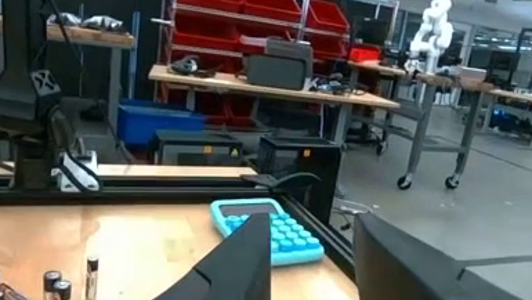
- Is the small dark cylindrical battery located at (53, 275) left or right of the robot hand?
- The small dark cylindrical battery located at (53, 275)? left.
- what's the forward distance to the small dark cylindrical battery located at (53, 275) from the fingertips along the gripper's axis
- Close to 21.9 centimeters.
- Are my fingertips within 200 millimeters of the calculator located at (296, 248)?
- No.
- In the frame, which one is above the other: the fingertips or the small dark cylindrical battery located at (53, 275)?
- The fingertips appear above the small dark cylindrical battery located at (53, 275) in the frame.
